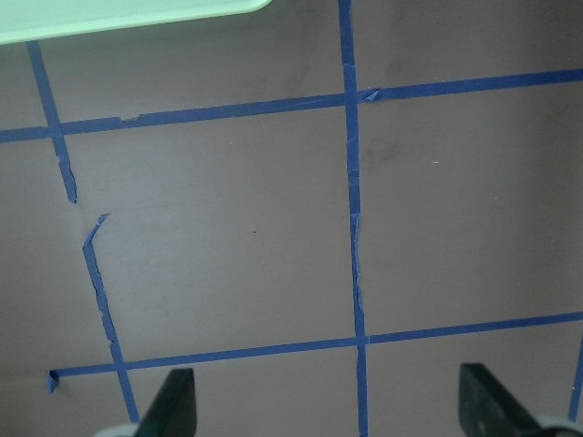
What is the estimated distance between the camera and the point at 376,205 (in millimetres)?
389

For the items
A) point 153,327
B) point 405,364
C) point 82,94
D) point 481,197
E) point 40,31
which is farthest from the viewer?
point 405,364

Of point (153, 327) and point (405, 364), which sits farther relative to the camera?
point (405, 364)

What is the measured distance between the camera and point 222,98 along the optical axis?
35.1 cm

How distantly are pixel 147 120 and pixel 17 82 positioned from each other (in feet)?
0.335

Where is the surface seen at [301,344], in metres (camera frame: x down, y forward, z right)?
(0.127, 0.437, 0.010)

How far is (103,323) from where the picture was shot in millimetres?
417

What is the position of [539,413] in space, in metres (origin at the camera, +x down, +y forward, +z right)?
(0.219, 0.484, 0.278)

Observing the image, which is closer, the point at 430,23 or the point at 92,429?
the point at 430,23

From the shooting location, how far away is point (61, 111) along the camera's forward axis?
1.142 feet

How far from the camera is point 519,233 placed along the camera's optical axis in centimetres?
40.6

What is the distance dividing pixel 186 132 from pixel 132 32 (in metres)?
0.084

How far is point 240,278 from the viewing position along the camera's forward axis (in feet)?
1.338

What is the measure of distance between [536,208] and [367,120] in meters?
0.181

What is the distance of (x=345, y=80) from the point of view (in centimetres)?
35.1

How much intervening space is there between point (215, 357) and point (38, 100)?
28.1 centimetres

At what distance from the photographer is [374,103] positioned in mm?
359

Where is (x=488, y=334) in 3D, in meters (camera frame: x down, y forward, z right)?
(0.119, 0.444, 0.202)

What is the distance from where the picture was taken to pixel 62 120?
0.350 meters

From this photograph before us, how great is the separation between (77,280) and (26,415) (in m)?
0.177

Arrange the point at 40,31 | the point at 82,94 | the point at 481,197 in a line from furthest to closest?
the point at 481,197
the point at 82,94
the point at 40,31

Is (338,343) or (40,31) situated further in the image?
(338,343)

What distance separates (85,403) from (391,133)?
40.7cm
